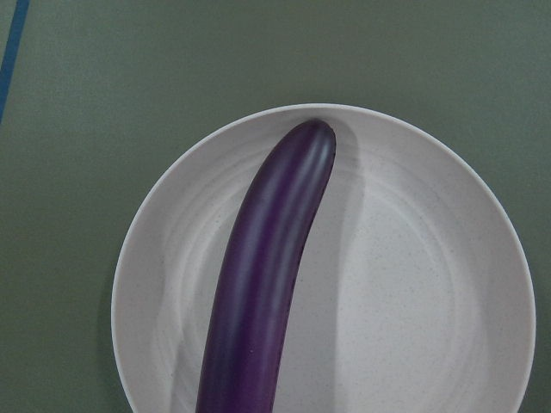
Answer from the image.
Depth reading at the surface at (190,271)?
Approximately 250 millimetres
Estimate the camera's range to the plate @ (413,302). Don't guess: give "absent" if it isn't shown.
Approximately 235 millimetres
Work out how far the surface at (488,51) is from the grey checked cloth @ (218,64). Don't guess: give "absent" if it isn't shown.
absent
